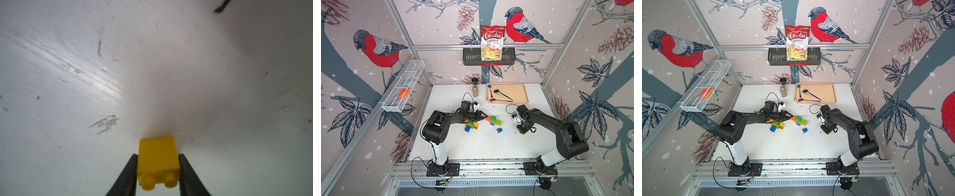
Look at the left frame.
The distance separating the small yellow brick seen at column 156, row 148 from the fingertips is 1.0 cm.
